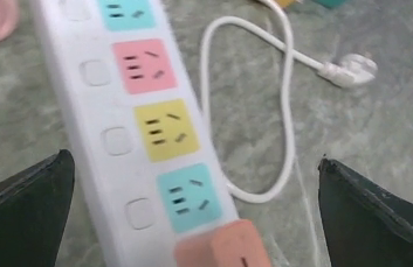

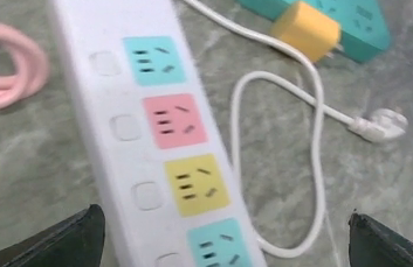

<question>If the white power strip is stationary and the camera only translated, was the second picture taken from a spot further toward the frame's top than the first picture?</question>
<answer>Yes</answer>
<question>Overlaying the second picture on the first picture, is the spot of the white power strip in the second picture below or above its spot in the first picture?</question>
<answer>Below</answer>
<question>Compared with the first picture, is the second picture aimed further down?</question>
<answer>No</answer>
